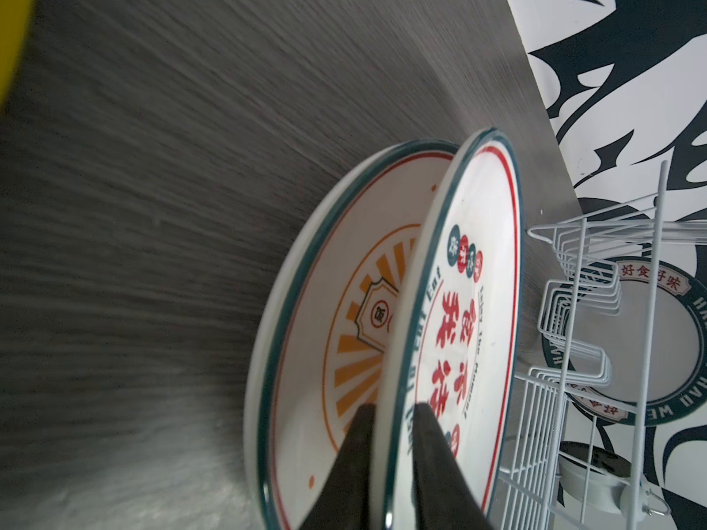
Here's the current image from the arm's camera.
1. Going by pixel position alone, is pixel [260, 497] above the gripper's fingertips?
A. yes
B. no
B
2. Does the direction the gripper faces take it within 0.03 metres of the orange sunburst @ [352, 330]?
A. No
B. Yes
B
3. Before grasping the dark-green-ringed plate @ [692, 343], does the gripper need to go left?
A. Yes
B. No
B
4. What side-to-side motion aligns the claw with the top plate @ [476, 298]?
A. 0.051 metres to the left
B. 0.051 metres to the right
B
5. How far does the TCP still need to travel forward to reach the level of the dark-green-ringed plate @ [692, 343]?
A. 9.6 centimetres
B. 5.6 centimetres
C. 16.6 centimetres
C
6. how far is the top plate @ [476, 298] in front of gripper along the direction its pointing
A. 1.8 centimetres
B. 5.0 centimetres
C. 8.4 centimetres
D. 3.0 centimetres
C
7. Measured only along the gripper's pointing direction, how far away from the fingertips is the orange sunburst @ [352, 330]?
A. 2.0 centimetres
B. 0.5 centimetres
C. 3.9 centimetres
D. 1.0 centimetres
C
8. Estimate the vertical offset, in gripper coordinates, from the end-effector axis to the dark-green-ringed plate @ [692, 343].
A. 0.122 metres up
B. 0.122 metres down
B
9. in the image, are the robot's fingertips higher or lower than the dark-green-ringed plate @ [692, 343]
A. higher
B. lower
B
